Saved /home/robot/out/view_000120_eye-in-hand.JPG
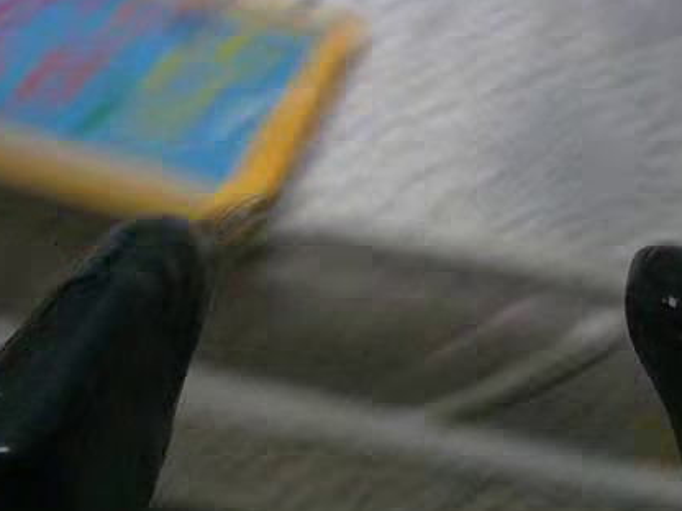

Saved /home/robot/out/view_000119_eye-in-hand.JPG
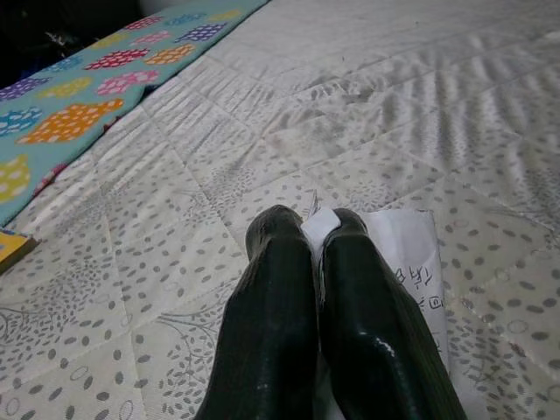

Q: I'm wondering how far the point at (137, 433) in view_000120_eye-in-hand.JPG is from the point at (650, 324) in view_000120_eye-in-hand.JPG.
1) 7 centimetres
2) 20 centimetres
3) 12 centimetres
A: 1
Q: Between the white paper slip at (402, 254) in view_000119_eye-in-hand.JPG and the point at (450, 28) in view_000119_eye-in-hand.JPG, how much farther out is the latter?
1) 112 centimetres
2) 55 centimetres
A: 2
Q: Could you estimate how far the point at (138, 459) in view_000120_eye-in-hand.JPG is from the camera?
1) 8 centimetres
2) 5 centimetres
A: 1
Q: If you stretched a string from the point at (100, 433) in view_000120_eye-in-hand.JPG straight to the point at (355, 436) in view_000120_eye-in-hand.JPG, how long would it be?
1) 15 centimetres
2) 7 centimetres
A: 1
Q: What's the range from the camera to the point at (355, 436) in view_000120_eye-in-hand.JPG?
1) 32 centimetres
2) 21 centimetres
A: 2
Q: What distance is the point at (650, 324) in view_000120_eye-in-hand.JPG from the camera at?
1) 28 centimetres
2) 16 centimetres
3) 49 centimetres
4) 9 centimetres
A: 4
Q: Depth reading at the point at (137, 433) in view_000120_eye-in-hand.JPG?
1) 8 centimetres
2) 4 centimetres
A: 1
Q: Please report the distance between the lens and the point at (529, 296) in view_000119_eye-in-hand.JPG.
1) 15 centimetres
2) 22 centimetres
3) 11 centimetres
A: 2
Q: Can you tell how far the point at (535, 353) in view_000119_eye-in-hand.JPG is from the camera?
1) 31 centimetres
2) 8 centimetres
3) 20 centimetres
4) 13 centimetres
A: 3
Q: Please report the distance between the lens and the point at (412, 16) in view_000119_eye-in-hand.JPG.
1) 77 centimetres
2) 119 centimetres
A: 1
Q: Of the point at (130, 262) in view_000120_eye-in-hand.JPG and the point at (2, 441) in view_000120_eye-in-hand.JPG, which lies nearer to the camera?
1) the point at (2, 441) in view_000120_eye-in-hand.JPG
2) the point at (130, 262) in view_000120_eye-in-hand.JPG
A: 1
